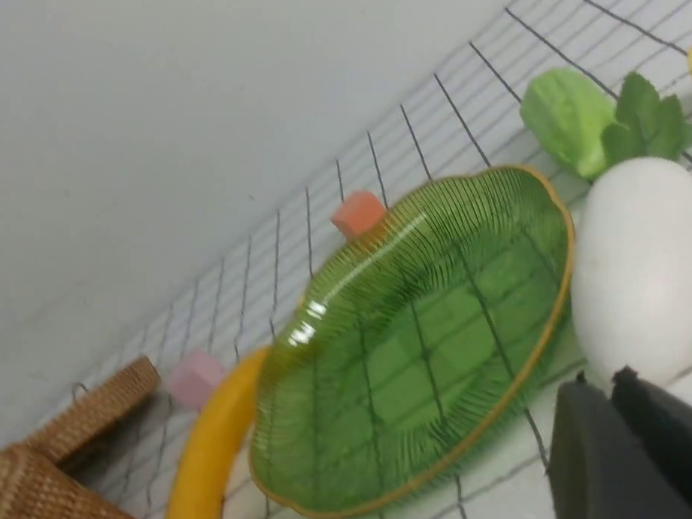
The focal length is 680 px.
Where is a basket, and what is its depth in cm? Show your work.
Pixel: (103, 404)
Opposite edges: (81, 395), (108, 429)
Span in the image = √((108 − 81)² + (429 − 395)²) = 43 px
Actual span ≈ 4.0 cm
Distance from the camera = focal length × actual span ÷ span in the image = 680 × 4.0 ÷ 43 = 63.3 cm
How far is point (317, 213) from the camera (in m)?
0.73
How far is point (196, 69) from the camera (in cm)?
76.5
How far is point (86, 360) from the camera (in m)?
0.94
